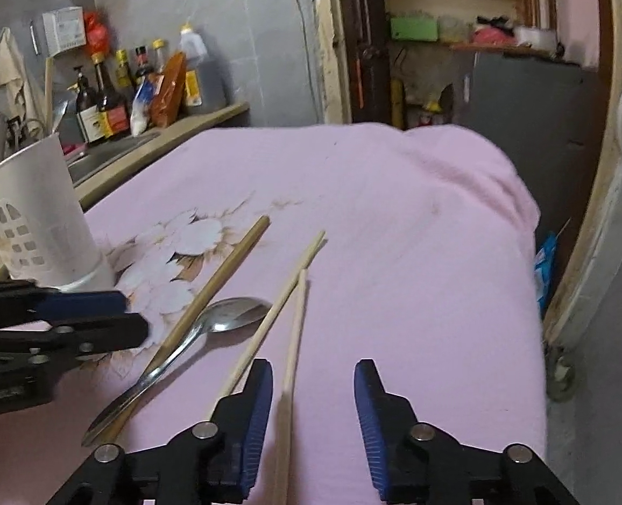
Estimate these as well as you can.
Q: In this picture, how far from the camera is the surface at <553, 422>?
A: 67.7 centimeters
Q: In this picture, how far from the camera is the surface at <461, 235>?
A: 21.8 centimeters
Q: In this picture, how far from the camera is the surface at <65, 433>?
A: 12.6 centimeters
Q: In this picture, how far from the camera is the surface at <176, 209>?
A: 31.8 centimeters
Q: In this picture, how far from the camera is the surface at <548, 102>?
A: 79.1 centimeters
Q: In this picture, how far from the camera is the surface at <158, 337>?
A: 18.4 centimeters
